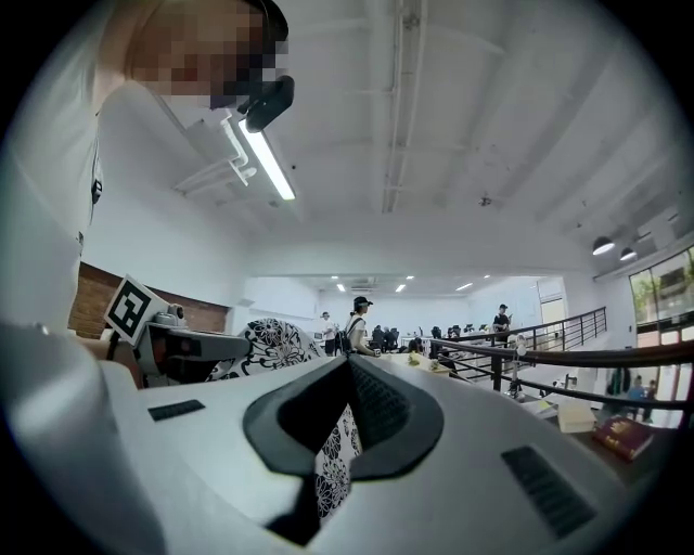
Given the spot at pixel (341, 190) and the spot at pixel (336, 208), return the one farther from the camera. Answer: The spot at pixel (336, 208).
Tell me if the spot at pixel (206, 310) is beyond 1 m from the camera. Answer: Yes.
How much more distant than the spot at pixel (441, 170) is the spot at pixel (304, 203)? Answer: ~0.7 m.
Where along the depth axis is the spot at pixel (444, 271), counting from the camera? Answer: ~2.7 m.
In the actual world, the spot at pixel (441, 170) is how far from the spot at pixel (206, 310)? Answer: ~4.6 m.
